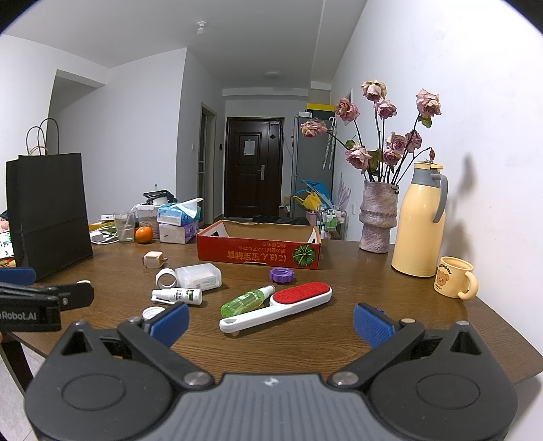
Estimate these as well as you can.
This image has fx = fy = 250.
<question>Where along the depth axis is the point at (272,96), counting from the camera? I need it in centimetres.</question>
<answer>444</answer>
<question>Give me the depth of the point at (192,134). I need it in centimetres.</question>
<answer>327</answer>
<question>The point at (272,96) and the point at (177,123): distance? I need it in centimetres.</question>
<answer>255</answer>
<question>i need the depth for the point at (444,111)
I need it in centimetres.</question>
<answer>68</answer>
